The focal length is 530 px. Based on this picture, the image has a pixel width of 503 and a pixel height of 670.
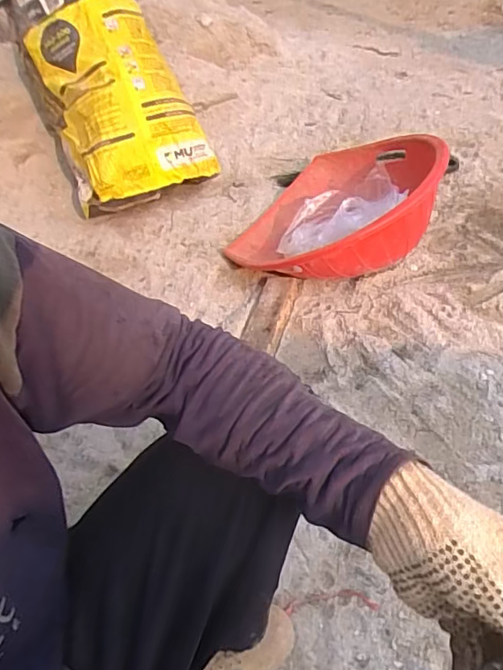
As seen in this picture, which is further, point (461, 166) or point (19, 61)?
point (19, 61)

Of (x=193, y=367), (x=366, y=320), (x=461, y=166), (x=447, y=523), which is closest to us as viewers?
(x=447, y=523)

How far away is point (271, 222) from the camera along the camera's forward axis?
1244mm

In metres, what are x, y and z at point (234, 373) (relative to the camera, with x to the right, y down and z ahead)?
(-0.012, 0.029, 0.396)

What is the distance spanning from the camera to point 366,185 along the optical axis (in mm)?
1127

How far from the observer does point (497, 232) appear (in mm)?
1066

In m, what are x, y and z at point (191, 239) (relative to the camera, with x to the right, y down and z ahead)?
(-0.144, -0.231, 1.281)

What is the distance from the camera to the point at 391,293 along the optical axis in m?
1.016

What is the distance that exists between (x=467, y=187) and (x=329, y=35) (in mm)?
1234

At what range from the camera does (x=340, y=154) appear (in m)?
1.287

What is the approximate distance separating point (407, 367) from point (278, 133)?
0.934 meters

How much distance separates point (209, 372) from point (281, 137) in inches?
51.02

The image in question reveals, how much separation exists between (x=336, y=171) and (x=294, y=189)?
0.107 metres

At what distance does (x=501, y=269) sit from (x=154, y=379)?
83.3cm

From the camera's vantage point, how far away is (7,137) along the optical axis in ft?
5.156

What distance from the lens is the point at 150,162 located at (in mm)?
1286

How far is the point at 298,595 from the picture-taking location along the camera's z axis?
696 millimetres

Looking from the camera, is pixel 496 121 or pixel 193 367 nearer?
pixel 193 367

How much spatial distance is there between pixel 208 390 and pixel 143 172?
1020 millimetres

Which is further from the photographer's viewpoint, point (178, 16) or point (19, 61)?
point (178, 16)

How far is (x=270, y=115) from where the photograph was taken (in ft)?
5.210

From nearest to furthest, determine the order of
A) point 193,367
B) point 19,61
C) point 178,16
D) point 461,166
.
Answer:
point 193,367
point 461,166
point 19,61
point 178,16

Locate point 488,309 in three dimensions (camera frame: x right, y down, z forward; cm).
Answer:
(42.9, -4.7, 94.4)
